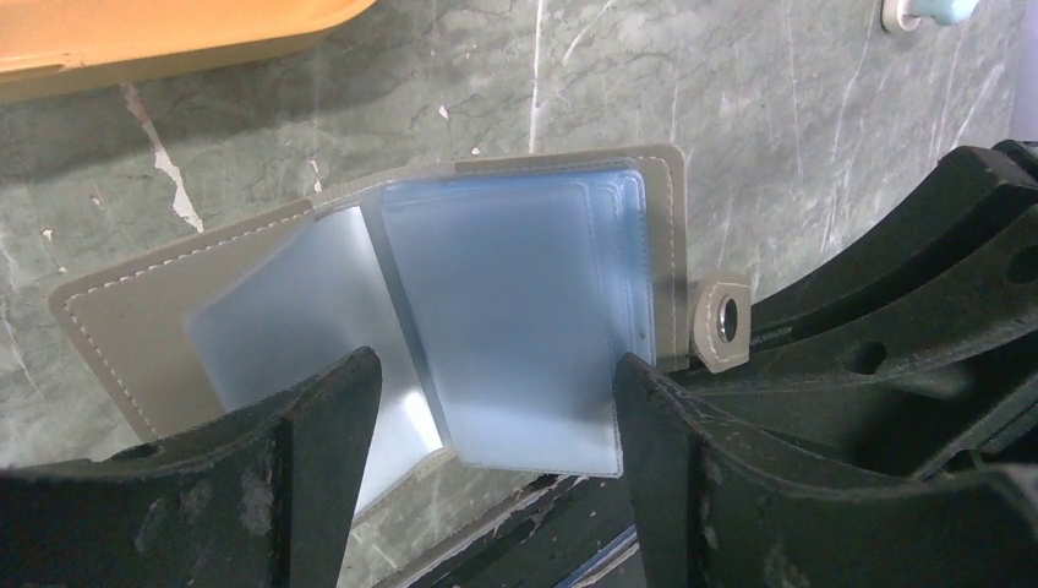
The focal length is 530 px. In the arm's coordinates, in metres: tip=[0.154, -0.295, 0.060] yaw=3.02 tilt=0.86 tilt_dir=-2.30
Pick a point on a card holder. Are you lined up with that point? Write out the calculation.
Card holder: pixel (490, 308)
Spot straight below the gripper: (495, 359)
Offset right in the picture: about -0.002 m
Offset up in the picture: about 0.015 m
Picture right, in the arm's axes = (cos(yaw), sin(yaw)) = (cos(3.02), sin(3.02)) = (-0.993, 0.121)
Picture up, in the arm's axes = (-sin(yaw), cos(yaw)) = (-0.121, -0.993)
Move = offset right * picture right + offset up * picture up = -0.002 * (-0.993, 0.121) + 0.015 * (-0.121, -0.993) = (0.000, -0.015) m
New position = tip + move = (0.154, -0.295) + (0.000, -0.015) = (0.154, -0.310) m
Distance to move = sqrt(0.000^2 + (-0.015)^2) = 0.015 m
Lined up (within 0.02 m)? 0.015 < 0.02, so yes
